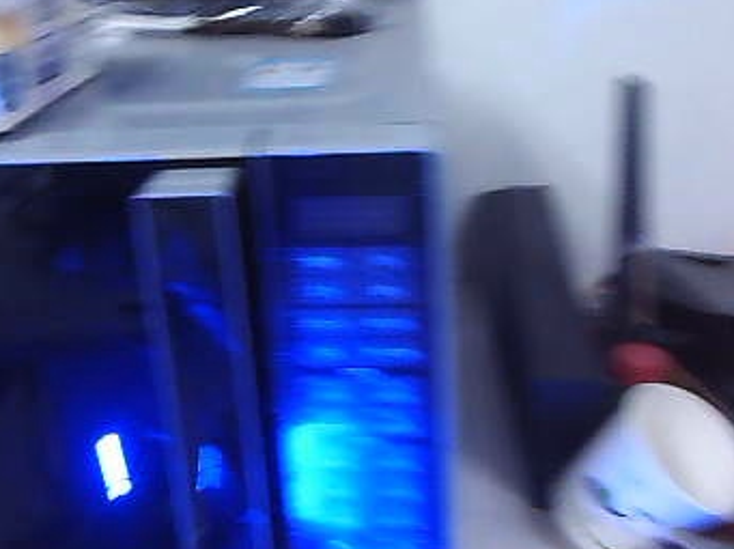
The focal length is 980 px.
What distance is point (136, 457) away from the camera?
0.47 metres

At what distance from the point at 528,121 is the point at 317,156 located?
0.46m

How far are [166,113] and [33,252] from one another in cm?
9.3

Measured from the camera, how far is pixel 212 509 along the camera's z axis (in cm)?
47.1

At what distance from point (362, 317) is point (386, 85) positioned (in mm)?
126

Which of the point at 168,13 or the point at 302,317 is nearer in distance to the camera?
the point at 302,317

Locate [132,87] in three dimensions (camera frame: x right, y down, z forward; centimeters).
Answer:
(-12.6, -10.1, 51.4)

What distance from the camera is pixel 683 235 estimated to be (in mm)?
886

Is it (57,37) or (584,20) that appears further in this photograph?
(584,20)

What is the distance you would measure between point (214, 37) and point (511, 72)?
0.30 metres

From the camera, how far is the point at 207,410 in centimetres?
44.5

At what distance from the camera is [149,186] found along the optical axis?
0.40m

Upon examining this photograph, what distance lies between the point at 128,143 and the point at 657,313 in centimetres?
38.9

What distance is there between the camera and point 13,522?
0.50 metres

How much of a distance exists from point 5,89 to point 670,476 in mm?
385

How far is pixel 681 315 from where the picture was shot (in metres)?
0.65

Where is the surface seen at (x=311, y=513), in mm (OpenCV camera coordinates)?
(-28, 116, 488)

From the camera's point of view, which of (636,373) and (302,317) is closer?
(302,317)

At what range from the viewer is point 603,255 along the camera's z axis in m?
0.90

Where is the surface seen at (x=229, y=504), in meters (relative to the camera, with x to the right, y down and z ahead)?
(-0.065, 0.108, 0.470)

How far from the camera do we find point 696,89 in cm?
82.3
